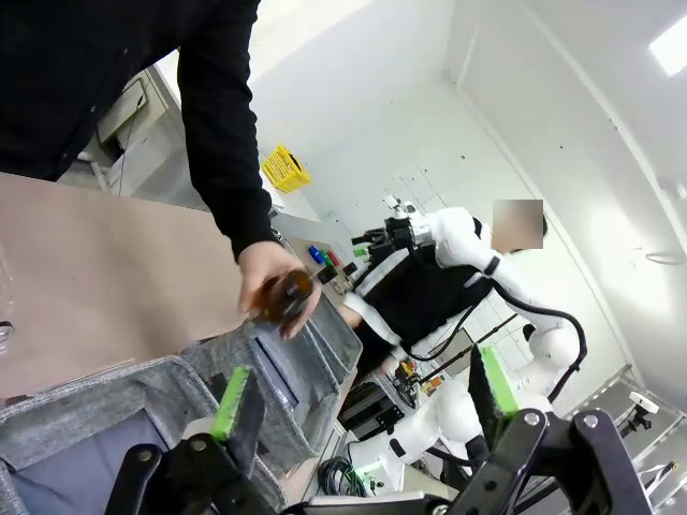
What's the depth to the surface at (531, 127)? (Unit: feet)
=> around 8.2 ft
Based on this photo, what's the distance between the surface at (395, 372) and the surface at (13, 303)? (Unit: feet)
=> around 6.9 ft
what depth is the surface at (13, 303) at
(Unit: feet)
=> around 1.0 ft
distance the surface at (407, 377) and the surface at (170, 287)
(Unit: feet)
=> around 6.2 ft
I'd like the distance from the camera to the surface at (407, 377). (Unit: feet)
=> around 7.3 ft
